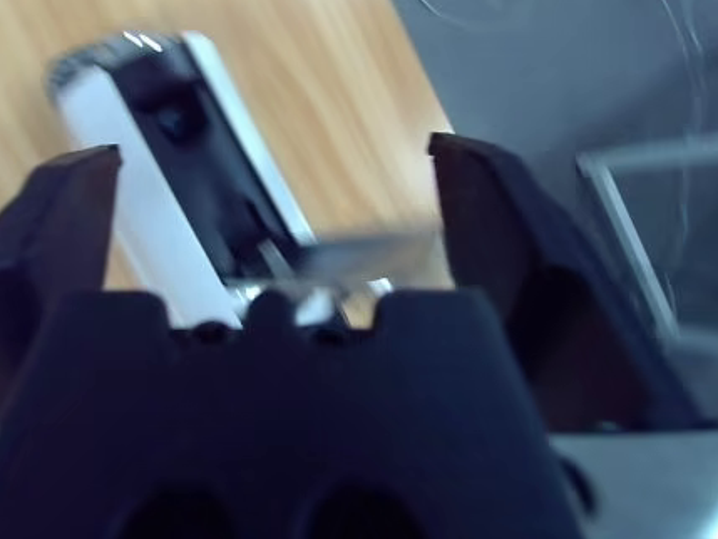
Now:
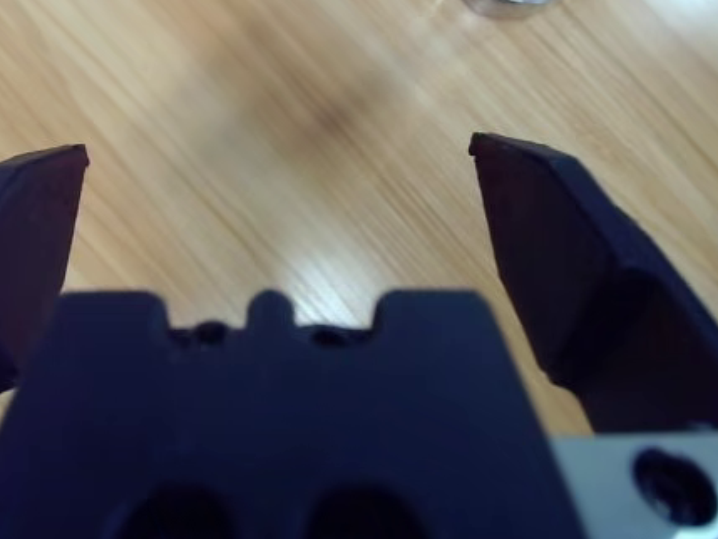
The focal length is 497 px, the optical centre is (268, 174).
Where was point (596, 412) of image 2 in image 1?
on the gripper
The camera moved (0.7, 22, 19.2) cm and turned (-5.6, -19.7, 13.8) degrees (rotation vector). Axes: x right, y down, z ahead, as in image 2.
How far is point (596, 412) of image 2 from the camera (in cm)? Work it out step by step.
Match in image 1: it moves with the camera, so can't triangulate
Depth by eye: about 8.3 cm
